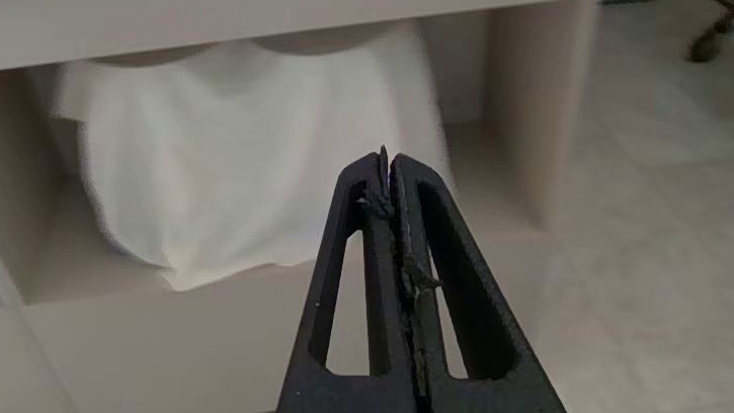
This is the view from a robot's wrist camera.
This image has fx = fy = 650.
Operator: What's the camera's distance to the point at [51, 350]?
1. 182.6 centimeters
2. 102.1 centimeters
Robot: 2
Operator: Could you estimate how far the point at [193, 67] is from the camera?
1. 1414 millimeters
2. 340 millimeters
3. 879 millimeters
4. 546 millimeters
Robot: 3
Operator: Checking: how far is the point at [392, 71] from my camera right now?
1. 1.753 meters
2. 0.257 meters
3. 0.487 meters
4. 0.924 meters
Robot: 4
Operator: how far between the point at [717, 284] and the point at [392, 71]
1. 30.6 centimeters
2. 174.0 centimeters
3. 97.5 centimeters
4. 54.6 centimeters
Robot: 3
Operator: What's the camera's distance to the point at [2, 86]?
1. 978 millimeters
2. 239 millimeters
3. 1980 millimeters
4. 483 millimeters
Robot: 1
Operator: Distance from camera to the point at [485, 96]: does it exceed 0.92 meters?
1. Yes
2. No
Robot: 1
